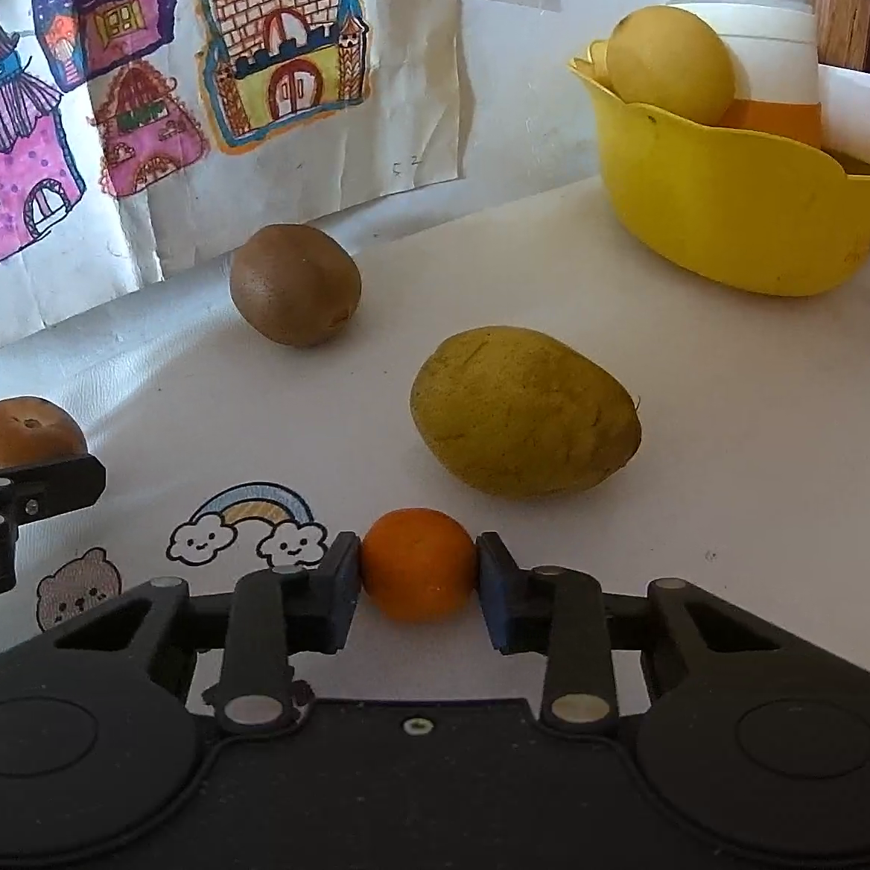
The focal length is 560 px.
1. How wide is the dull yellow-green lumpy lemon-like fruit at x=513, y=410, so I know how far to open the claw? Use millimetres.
67 millimeters
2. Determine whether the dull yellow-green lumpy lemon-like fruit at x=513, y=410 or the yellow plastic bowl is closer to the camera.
The dull yellow-green lumpy lemon-like fruit
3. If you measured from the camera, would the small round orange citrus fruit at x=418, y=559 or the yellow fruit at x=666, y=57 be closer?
The small round orange citrus fruit
